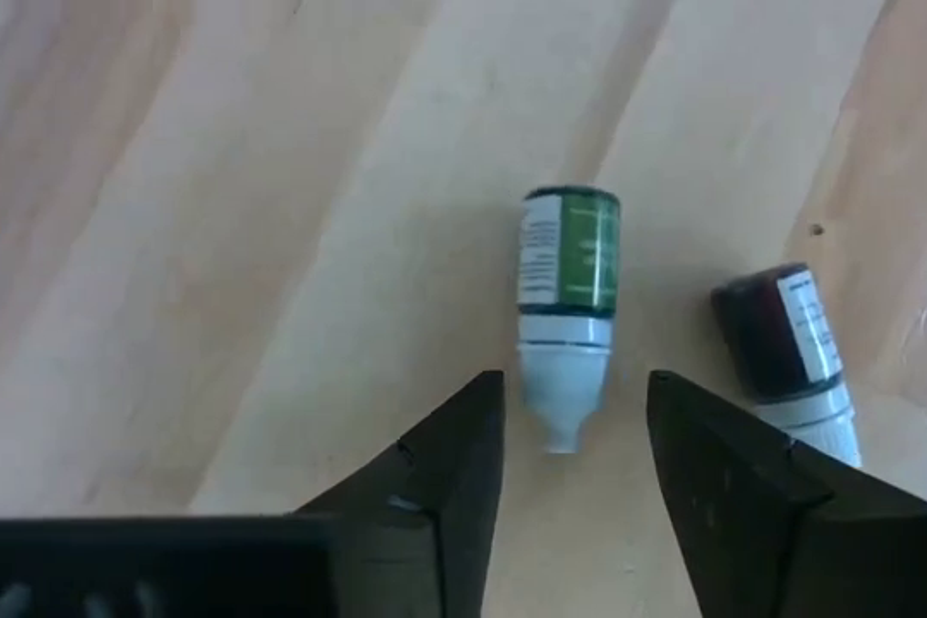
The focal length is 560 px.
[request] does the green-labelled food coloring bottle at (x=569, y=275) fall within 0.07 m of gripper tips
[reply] yes
